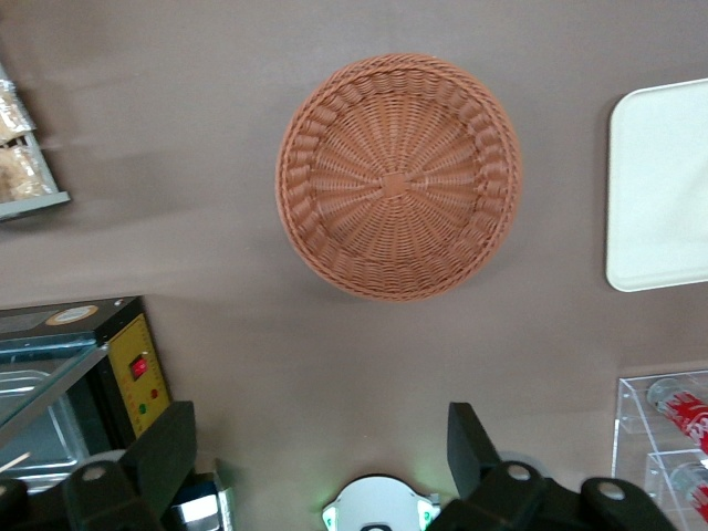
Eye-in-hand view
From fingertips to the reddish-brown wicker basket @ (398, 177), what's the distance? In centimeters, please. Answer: 42.6 centimeters
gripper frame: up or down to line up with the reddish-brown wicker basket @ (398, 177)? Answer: up
